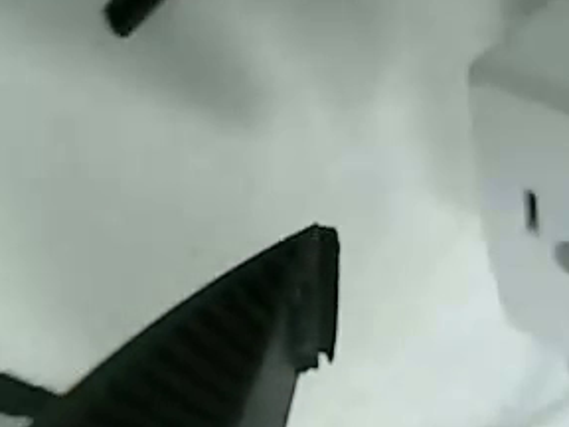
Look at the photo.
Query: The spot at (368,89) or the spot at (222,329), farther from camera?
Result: The spot at (368,89).
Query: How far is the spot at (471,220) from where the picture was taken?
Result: Approx. 15.0 cm.
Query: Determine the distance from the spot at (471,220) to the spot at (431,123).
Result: Approx. 2.2 cm.
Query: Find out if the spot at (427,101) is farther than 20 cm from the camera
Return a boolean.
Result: False
